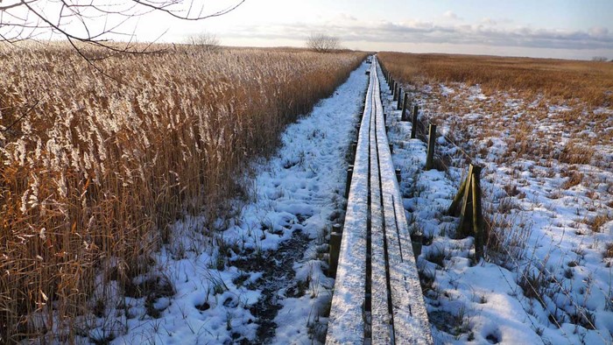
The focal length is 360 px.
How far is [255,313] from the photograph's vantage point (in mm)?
3127

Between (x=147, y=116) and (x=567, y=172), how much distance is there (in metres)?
7.71

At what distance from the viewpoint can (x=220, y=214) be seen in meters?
4.70

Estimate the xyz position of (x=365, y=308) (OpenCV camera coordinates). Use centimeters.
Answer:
(49, 112, 299)

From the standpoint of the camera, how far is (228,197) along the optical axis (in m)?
5.08

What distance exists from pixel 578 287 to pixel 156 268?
4091mm

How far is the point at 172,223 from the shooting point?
4156 millimetres

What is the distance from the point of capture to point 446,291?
11.0ft

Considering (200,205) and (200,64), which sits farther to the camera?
(200,64)

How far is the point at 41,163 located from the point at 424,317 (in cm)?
353

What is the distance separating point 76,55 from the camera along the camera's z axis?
10.0m

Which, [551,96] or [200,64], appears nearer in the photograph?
[200,64]

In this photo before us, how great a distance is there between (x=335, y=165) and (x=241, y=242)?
11.1 ft

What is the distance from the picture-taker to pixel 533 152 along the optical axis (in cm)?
855

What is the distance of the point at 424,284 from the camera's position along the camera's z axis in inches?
135

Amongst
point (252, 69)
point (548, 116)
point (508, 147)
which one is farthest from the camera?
point (548, 116)

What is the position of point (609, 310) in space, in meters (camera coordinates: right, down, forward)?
(2.70, 1.23, 3.23)

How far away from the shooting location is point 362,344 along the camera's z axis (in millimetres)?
2426

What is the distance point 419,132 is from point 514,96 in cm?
1029

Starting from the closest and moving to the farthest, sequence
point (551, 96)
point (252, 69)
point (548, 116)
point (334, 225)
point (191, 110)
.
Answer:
1. point (334, 225)
2. point (191, 110)
3. point (252, 69)
4. point (548, 116)
5. point (551, 96)

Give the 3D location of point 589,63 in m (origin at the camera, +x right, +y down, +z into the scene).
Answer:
(44.24, -17.03, 56.62)

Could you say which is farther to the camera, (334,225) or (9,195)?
(334,225)

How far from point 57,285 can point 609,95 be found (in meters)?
22.7
